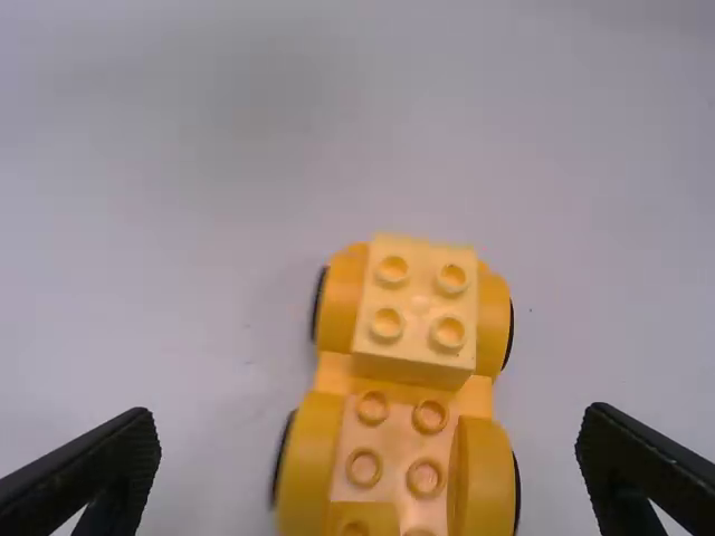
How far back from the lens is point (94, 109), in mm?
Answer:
About 209 mm.
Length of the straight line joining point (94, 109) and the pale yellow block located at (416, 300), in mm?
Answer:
Roughly 192 mm.
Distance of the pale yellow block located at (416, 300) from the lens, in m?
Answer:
Its depth is about 0.118 m.
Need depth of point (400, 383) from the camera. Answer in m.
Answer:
About 0.123 m from the camera.
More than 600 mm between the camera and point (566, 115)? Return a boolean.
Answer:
false
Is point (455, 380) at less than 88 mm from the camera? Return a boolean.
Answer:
false
